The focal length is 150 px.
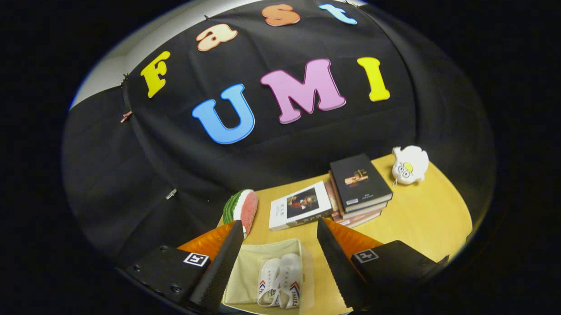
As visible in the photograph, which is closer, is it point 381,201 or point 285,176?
point 381,201

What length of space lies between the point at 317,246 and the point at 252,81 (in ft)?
2.79

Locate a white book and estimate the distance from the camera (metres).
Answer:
[298, 211], 0.532 metres

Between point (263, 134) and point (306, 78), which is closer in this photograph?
point (306, 78)

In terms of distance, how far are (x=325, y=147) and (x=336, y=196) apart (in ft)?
1.23

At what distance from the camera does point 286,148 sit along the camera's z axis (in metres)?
0.82

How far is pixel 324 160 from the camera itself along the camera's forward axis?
84.5cm

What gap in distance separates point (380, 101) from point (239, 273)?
1.08 metres

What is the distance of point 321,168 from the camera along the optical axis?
0.87 meters

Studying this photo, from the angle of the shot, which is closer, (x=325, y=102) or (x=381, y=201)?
(x=381, y=201)

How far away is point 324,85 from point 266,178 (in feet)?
2.26

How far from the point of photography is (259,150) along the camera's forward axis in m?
0.83

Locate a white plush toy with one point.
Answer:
(409,164)

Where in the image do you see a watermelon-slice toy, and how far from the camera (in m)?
(242, 208), 0.596 m

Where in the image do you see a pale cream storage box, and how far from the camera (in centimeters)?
(253, 263), 36.6 centimeters

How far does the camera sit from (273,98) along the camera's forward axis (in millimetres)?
685

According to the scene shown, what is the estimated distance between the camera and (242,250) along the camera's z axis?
35.0 centimetres

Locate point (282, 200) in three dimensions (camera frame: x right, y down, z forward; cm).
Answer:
(1.0, 22.3, 64.9)

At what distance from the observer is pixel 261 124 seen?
2.485 feet

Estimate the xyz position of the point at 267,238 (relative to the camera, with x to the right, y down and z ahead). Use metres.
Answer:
(-0.054, 0.379, 0.527)

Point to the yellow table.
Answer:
(422,217)

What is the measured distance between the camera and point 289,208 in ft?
1.90
